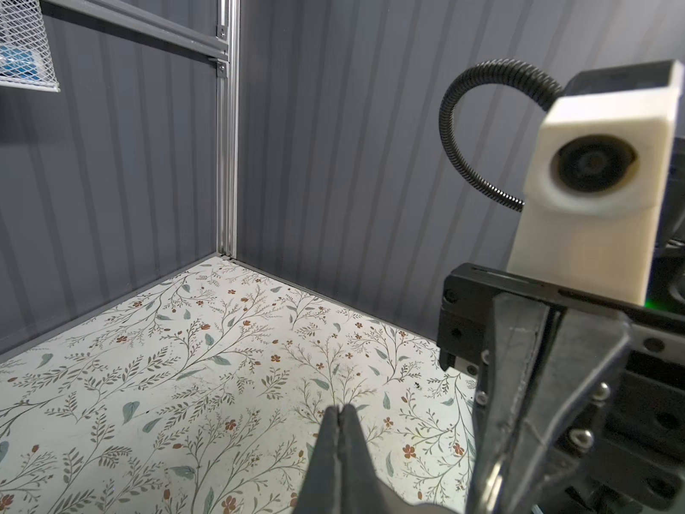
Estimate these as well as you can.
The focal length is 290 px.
Is it the spot at (603, 132) or the spot at (260, 225) that's farther from the camera? The spot at (260, 225)
Is it the spot at (558, 490) or the spot at (34, 151) that's farther from the camera? The spot at (34, 151)
Is it the spot at (248, 405) or the spot at (411, 220) that's farther from the camera? The spot at (411, 220)
Distance from camera to the spot at (169, 94): does it exceed 100 centimetres? No
How far do you reckon the spot at (248, 405) is from the spot at (603, 132)? 46.4 centimetres
